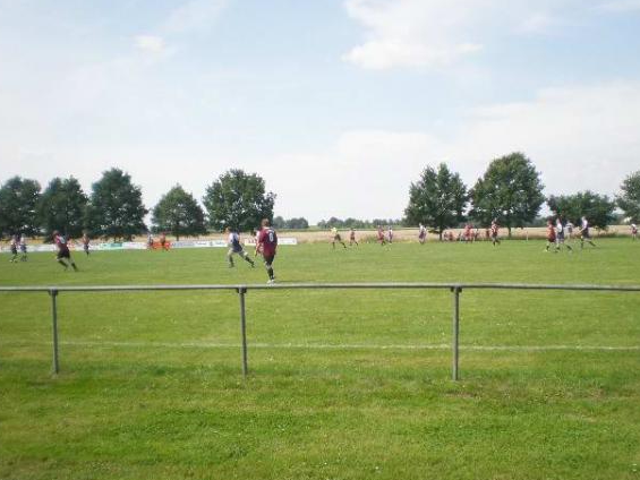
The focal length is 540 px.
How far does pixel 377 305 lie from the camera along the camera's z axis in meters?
13.1

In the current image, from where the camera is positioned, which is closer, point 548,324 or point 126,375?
point 126,375

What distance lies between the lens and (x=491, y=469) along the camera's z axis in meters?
4.47

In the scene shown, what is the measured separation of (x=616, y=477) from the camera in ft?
14.0

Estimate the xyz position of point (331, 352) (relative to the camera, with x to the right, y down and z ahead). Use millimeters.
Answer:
(177, 1760, 8343)

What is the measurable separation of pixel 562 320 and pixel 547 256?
20994mm

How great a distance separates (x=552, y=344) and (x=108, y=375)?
22.5ft

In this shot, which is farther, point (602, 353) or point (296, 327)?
point (296, 327)

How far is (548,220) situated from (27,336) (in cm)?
3189

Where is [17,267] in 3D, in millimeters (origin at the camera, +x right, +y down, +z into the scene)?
(-18861, 1741, 33565)

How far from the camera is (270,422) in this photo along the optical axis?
566cm

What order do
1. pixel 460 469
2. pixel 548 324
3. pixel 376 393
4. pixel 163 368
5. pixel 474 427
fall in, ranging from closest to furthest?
pixel 460 469 → pixel 474 427 → pixel 376 393 → pixel 163 368 → pixel 548 324

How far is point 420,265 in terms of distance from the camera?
2514cm

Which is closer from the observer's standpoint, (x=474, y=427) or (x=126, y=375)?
(x=474, y=427)

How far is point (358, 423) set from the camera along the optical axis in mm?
5535

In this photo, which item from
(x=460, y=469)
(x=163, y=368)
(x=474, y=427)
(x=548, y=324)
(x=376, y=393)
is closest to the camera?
(x=460, y=469)

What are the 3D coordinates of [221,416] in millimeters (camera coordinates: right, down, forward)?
(-1082, 1937, 5882)

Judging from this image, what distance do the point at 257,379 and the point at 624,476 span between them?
4275 mm

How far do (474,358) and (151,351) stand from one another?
5.17 m

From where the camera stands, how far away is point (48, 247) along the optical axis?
73461 millimetres

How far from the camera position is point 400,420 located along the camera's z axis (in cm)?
558

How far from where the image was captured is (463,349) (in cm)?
828

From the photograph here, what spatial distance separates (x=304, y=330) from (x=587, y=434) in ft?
19.5
